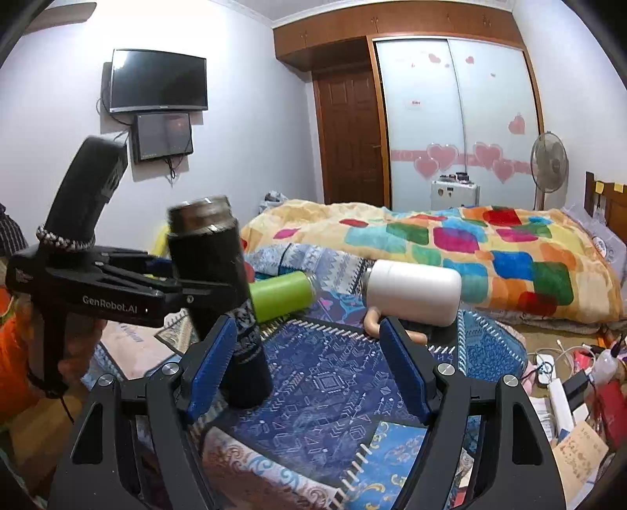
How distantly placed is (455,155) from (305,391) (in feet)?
7.101

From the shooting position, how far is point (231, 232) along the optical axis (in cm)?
17.8

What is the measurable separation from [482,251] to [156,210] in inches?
63.52

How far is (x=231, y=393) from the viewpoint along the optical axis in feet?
0.699

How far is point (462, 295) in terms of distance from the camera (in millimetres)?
534

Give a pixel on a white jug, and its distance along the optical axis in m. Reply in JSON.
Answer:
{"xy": [415, 290], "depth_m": 0.300}

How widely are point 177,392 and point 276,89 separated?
8.947 ft

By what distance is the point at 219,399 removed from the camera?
0.230m

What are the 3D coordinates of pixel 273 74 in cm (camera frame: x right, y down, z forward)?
(-34.2, -194.4, 197.6)

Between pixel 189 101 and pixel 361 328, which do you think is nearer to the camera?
pixel 361 328

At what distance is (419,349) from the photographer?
0.276 ft

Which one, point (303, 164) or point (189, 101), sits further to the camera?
point (303, 164)

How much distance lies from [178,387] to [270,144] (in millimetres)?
2398

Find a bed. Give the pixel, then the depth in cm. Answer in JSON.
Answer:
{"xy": [450, 243], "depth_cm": 67.5}

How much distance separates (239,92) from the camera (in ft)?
5.393

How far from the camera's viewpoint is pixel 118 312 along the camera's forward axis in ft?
0.325

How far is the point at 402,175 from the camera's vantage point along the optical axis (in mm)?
1973

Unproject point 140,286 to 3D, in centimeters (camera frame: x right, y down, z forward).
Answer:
(-9.1, 1.4, 11.0)

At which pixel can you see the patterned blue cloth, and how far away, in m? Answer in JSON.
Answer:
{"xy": [333, 388], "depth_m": 0.242}

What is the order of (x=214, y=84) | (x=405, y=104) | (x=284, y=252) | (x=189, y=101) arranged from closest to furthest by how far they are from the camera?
(x=284, y=252) < (x=189, y=101) < (x=214, y=84) < (x=405, y=104)
